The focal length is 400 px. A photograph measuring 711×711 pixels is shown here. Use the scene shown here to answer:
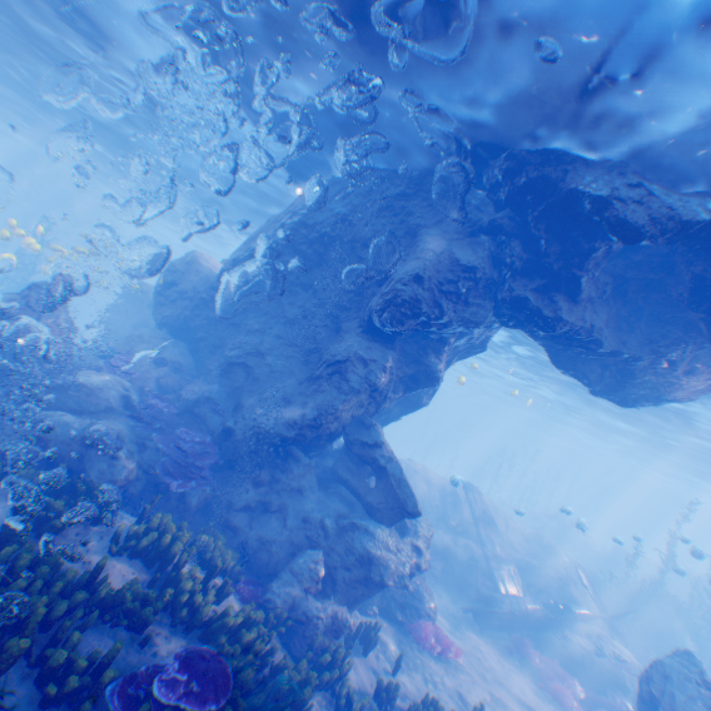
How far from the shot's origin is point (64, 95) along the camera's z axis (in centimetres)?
1913

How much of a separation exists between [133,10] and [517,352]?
2464 centimetres

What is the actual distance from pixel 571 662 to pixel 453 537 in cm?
694

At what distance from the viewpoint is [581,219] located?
28.0ft

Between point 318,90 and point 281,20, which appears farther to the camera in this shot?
point 318,90

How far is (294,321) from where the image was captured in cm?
1366

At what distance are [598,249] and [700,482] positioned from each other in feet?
170

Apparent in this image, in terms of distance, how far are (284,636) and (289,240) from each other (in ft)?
36.8

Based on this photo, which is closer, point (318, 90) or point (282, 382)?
point (318, 90)

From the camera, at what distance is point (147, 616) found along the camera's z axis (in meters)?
6.62

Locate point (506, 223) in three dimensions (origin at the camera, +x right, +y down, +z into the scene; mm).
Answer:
(3863, -3392, 10018)

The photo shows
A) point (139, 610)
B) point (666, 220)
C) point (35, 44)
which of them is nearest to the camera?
point (139, 610)

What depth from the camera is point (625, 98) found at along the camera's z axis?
21.6 feet

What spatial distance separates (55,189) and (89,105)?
2468 cm

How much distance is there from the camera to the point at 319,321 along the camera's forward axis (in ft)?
43.6

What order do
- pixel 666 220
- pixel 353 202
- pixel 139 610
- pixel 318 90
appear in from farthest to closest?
pixel 353 202 → pixel 318 90 → pixel 666 220 → pixel 139 610

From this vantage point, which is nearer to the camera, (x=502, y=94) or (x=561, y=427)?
(x=502, y=94)

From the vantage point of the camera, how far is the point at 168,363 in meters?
15.3

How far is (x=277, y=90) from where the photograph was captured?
1095cm

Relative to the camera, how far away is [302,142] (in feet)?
42.6

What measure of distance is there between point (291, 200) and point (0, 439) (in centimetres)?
1401

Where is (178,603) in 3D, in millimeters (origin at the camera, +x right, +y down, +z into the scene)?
(-3113, 4366, 7302)

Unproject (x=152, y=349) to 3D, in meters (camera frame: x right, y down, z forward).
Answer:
(-7.84, -0.26, 15.74)
